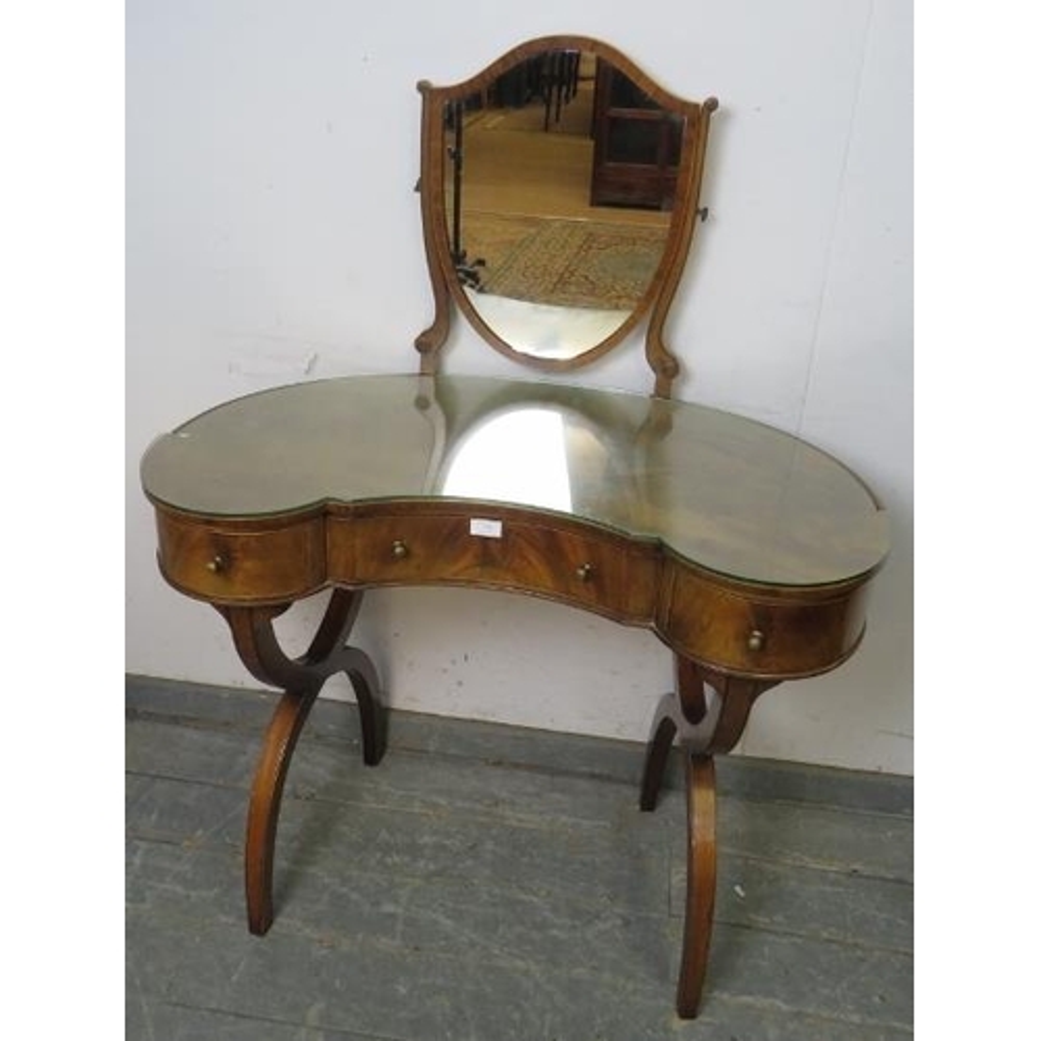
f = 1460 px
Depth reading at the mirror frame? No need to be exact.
About 2.2 meters.
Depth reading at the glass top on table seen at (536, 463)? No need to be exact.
About 2.1 meters.
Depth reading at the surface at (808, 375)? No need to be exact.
About 2.3 meters.
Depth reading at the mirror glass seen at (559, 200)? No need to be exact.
About 2.2 meters.
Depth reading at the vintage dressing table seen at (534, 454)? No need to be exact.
About 2.1 meters.
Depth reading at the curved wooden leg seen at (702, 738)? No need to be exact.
About 2.2 meters.
